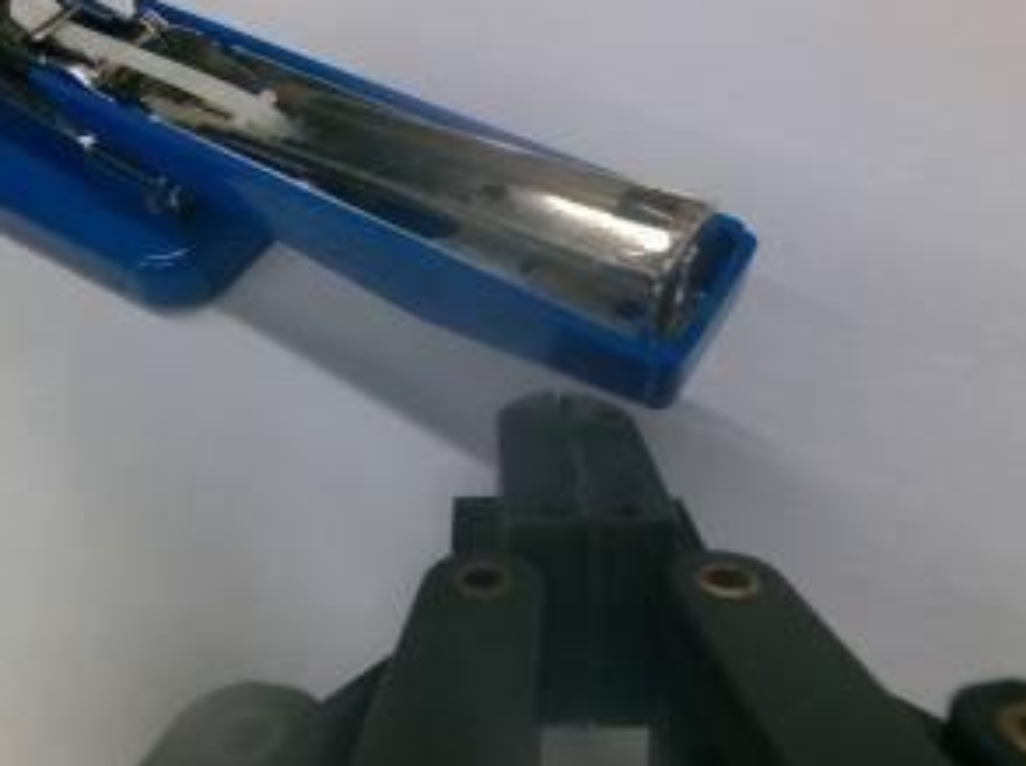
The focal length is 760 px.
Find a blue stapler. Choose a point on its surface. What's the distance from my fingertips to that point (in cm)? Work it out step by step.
Where the fingertips would meet: pixel (549, 452), depth ≈ 11.2 cm
Blue stapler: pixel (138, 138), depth ≈ 11.8 cm
Forward = object depth - fingertip depth = 11.8 - 11.2 = 0.6 cm
Right of the fingertips ≈ -6.3 cm
Down from the fingertips ≈ -4.9 cm
Distance = sqrt(forward^2 + right^2 + down^2) = sqrt(0.6^2 + (-6.3)^2 + (-4.9)^2) = 8.0 cm
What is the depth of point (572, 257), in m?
0.09
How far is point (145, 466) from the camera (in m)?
0.12
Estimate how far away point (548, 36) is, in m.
0.17
